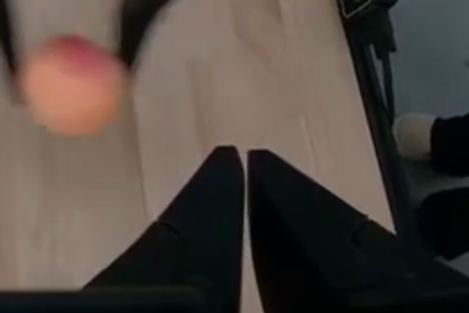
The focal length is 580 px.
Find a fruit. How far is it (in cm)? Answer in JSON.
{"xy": [70, 88], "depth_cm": 27.6}
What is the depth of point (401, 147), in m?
1.373
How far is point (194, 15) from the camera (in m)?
0.490
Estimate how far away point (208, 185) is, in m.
0.088
